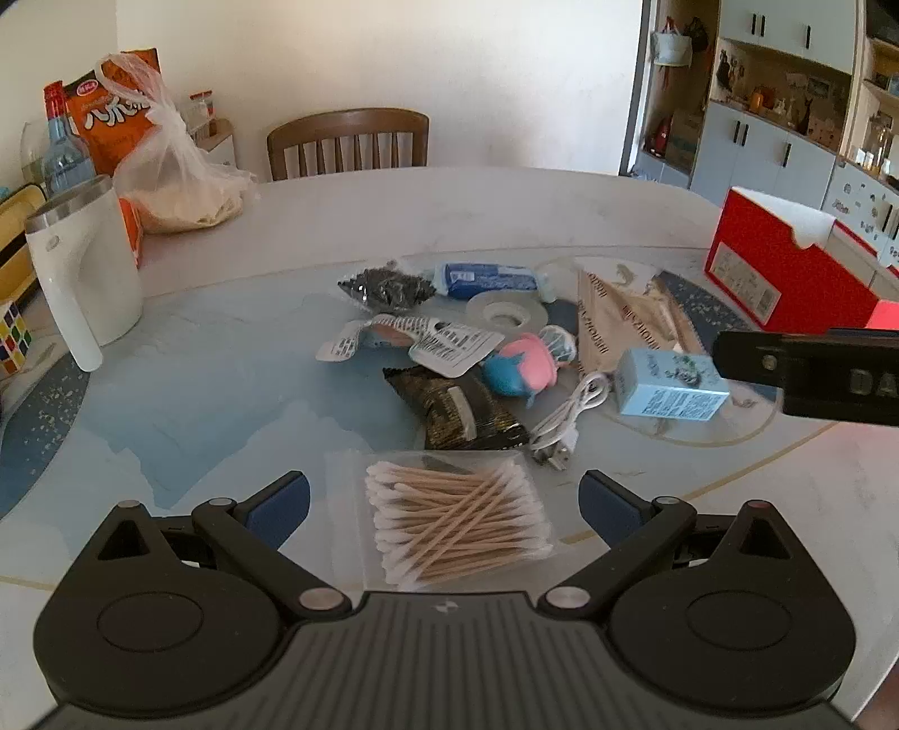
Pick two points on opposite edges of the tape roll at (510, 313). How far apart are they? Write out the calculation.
True span ≈ 5.9 cm
Edge pixels: (466, 315), (548, 315)
Span in pixels = 548 − 466 = 82 px
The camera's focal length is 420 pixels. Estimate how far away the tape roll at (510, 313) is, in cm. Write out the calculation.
Distance from the camera = focal length × true span ÷ span in pixels = 420 × 5.9 ÷ 82 = 30.2 cm
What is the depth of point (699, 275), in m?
0.391
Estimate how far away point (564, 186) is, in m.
0.563
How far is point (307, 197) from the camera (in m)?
0.497
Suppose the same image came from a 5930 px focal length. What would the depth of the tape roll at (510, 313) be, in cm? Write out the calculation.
Distance from the camera = focal length × true span ÷ span in pixels = 5930 × 5.9 ÷ 82 = 426.7 cm
